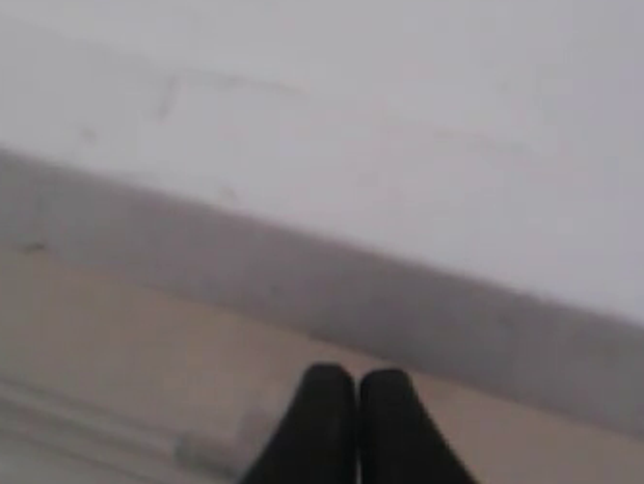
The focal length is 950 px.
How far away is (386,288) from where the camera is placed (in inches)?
3.59

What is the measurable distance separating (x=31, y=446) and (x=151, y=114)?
98 mm

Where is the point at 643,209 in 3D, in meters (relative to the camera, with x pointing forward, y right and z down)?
(0.089, 0.030, -0.003)

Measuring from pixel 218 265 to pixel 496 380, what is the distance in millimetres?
30

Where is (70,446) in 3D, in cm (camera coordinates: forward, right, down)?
(16.7, -4.2, 3.4)

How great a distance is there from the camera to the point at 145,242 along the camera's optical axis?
0.315 feet

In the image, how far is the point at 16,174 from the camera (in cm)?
9.6

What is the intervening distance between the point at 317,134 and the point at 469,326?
25 millimetres

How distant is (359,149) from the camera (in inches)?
3.73

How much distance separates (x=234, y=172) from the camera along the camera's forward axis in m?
0.09

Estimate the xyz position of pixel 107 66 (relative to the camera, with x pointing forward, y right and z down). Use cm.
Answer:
(9.9, -2.2, -1.8)

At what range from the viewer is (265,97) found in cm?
10.0

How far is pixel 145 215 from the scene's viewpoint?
0.305 ft

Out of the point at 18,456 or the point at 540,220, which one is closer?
the point at 540,220

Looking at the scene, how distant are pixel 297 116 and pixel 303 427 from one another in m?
0.03

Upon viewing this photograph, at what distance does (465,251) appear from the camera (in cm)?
8.8

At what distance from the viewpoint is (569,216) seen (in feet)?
0.29

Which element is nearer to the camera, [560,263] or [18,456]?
[560,263]

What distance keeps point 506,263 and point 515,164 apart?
12 millimetres
